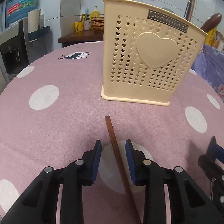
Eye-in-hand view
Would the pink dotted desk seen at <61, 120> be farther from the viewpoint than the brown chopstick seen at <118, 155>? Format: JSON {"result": true}
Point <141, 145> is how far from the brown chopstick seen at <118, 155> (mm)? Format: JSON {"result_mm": 35}
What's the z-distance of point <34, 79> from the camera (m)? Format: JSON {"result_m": 0.214}
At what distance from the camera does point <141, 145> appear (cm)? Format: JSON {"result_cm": 13.3}
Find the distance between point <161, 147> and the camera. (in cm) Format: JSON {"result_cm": 13.2}
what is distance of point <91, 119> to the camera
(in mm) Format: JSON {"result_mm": 153}
